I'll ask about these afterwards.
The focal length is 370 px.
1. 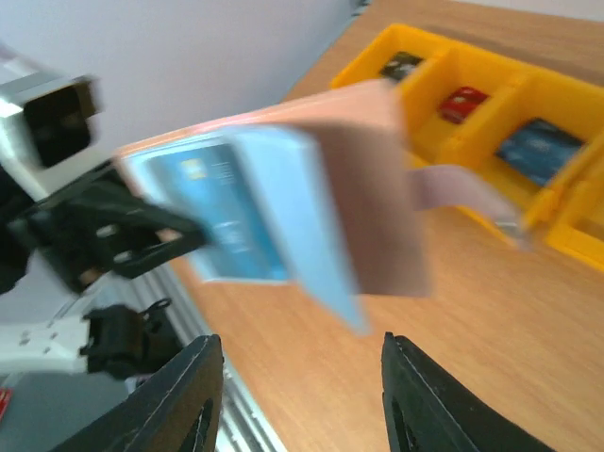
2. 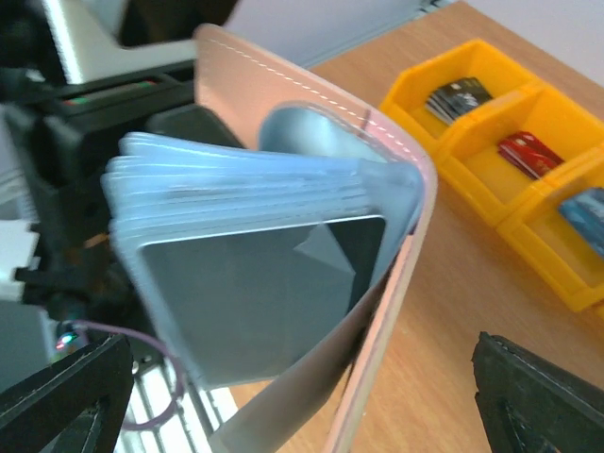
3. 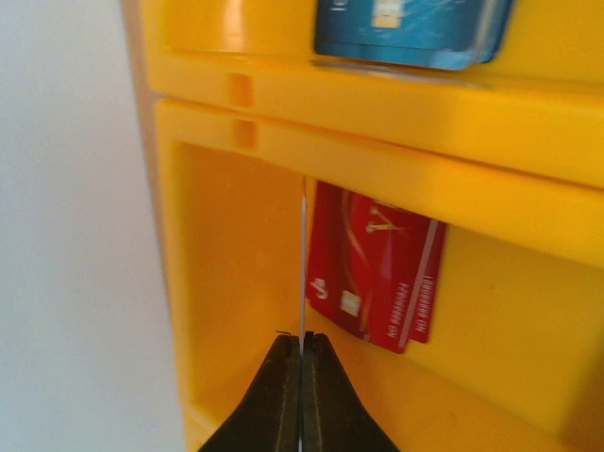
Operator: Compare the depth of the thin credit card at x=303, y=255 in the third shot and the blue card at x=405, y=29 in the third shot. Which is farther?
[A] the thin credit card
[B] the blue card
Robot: [A]
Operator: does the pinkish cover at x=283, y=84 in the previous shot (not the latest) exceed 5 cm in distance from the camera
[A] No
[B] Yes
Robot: [B]
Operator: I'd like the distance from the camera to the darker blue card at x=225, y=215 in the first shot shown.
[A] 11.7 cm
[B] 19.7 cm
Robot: [B]
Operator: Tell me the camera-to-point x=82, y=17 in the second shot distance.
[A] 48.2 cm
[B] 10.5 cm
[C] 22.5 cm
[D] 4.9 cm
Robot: [B]
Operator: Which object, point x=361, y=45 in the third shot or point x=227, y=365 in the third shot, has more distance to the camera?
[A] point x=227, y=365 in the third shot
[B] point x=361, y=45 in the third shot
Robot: [A]
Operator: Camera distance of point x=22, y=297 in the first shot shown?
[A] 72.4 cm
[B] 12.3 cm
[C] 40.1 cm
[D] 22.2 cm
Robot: [A]
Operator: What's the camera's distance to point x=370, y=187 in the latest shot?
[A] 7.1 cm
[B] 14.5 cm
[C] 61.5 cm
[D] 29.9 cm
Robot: [A]
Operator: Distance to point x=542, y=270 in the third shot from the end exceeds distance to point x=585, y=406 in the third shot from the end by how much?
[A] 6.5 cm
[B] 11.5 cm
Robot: [A]
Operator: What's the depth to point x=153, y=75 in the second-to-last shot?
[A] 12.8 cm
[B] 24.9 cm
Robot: [A]
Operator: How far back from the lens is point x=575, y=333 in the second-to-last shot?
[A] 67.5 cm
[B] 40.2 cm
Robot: [B]
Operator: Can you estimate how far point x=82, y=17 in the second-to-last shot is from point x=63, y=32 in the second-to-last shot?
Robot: 0.7 cm
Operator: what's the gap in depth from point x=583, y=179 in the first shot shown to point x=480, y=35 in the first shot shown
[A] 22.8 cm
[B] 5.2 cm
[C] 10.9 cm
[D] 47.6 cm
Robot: [A]
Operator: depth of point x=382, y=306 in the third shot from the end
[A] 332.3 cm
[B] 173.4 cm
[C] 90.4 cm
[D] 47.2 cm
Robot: [D]
